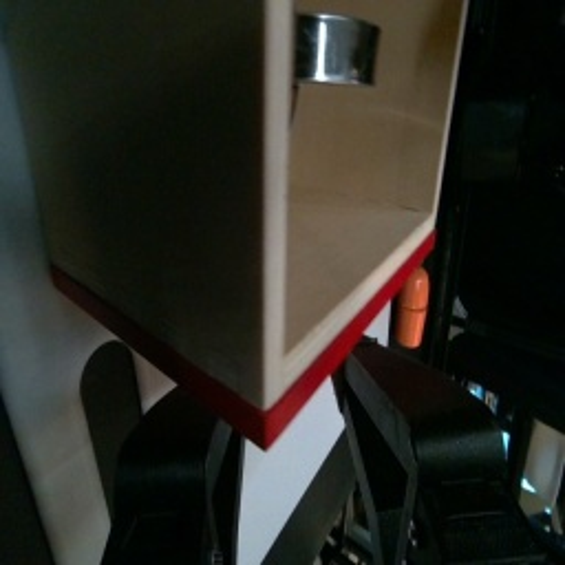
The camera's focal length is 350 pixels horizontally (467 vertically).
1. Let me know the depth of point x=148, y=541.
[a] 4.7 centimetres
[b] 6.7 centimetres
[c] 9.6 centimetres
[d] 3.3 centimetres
b
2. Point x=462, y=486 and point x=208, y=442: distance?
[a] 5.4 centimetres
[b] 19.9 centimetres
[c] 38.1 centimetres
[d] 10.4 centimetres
a
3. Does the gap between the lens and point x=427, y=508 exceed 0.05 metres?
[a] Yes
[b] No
a
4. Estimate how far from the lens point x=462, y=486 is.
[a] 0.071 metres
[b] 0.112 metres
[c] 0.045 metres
a
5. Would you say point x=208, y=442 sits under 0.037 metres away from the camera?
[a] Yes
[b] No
b
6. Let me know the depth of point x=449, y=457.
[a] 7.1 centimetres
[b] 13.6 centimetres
a
